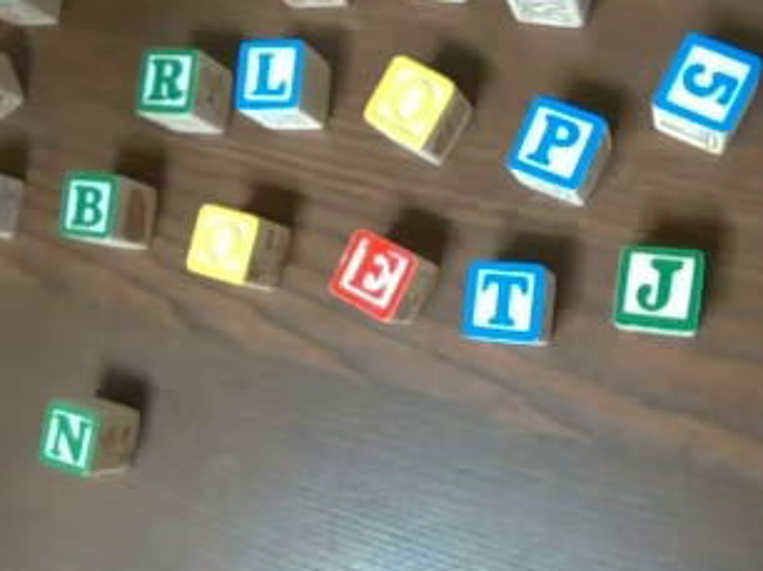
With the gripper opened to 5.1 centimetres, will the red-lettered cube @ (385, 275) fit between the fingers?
yes
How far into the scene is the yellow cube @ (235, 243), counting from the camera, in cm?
Depth: 34.7 centimetres.
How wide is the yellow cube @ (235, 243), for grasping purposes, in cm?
Probably around 4.1 centimetres.
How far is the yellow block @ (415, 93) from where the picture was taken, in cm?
32.5 centimetres.
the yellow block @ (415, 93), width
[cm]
It's about 2.7 centimetres across.
